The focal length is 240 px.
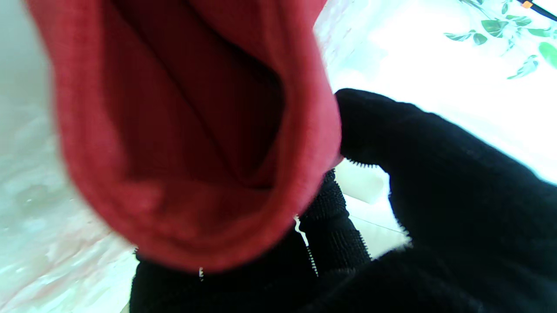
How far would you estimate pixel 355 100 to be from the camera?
0.082m

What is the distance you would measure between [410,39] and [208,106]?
771mm

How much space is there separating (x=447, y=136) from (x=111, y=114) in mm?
106

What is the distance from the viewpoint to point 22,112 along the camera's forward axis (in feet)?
0.414

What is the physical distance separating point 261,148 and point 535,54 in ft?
3.373

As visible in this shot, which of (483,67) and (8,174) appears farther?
(483,67)

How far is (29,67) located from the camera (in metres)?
0.115

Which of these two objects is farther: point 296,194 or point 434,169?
point 296,194

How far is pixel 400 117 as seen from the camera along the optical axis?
7.0 cm

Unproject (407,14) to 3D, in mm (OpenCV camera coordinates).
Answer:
(389, -434, 723)

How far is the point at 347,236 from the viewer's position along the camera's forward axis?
0.307 ft

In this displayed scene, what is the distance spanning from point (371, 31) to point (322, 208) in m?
0.707

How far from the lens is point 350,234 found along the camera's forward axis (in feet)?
0.311

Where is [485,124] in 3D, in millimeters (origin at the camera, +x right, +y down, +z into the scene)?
(497, -76, 570)

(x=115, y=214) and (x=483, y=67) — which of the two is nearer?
(x=115, y=214)

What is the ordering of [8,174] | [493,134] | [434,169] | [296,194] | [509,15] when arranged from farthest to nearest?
[509,15] > [493,134] > [8,174] > [296,194] > [434,169]

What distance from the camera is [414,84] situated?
23.98 inches

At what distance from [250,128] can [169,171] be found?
0.116 ft

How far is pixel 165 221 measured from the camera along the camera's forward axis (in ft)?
0.263

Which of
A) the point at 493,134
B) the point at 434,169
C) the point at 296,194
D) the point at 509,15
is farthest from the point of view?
the point at 509,15

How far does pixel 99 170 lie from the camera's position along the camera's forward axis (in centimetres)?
7.8

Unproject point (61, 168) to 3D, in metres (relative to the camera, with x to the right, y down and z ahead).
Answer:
(-0.158, 0.009, 0.169)

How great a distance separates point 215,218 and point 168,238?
0.053 feet
